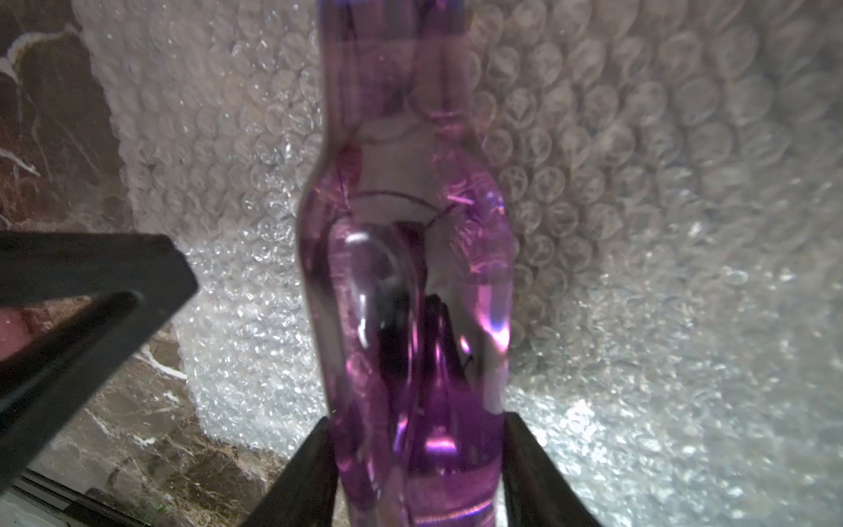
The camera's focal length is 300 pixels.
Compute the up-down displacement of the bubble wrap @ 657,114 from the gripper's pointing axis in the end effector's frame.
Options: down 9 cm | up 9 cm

up 9 cm

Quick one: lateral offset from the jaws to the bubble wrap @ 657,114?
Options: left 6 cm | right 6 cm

right 6 cm

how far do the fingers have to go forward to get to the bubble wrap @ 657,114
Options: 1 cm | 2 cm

2 cm

